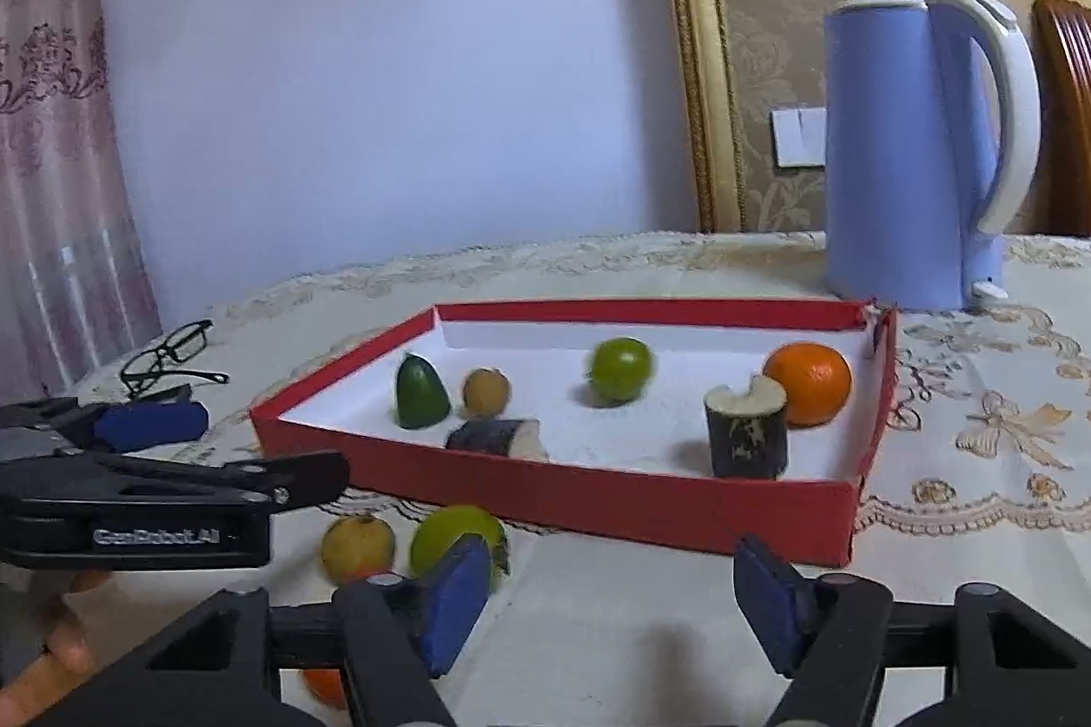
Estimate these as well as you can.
- So which is further, the round green fruit @ (620,368) or the yellow-brown fruit @ (359,548)?
- The round green fruit
- What depth does the camera see the red box at in inches?
- 9.3 inches
- Find the true width of the round green fruit @ (620,368). I need it in inches.
- 1.4 inches
- Determine the distance from the red box @ (585,500) to the yellow-brown fruit @ (359,548). I need it in inches.
- 3.4 inches
